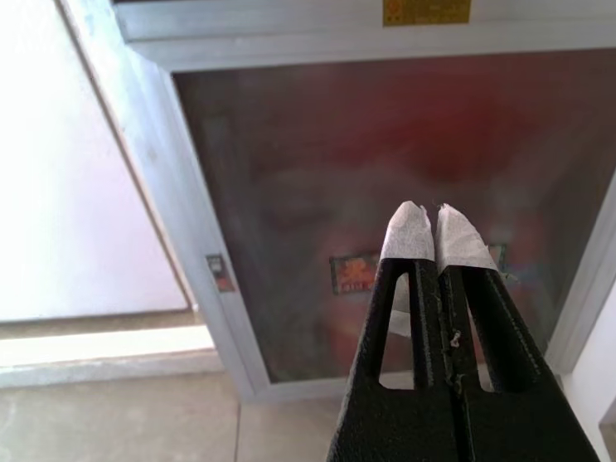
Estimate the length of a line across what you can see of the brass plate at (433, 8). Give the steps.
True size ~ 9.1 cm
Edges: (383, 10), (470, 7)
Size in the image = sqrt((470 - 383)**2 + (10 - 7)**2) = 87 px
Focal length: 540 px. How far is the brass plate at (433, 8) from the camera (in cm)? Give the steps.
Distance = focal length * true size / size in the image = 540 * 9.1 / 87 = 56.5 cm
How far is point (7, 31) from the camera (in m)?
0.747
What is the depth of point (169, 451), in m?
1.213
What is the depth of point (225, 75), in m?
0.590
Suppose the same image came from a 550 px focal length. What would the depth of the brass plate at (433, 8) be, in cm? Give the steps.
Distance = focal length * true size / size in the image = 550 * 9.1 / 87 = 57.5 cm
